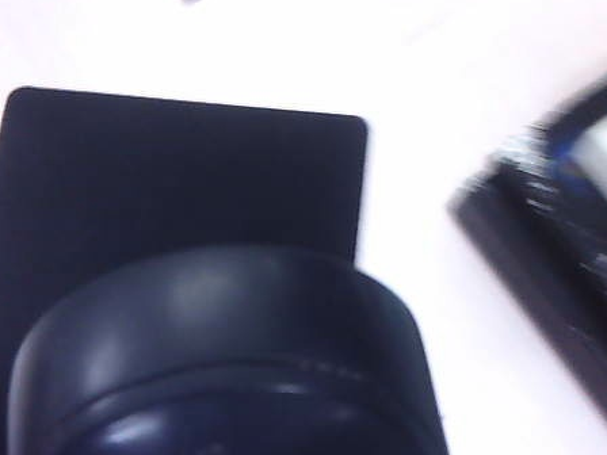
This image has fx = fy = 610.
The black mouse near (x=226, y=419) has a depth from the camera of 7.2 cm.
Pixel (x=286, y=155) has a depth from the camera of 29.7 cm.
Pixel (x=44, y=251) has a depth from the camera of 29.1 cm.
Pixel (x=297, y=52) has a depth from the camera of 31.6 cm.
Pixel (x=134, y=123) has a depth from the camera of 30.9 cm.
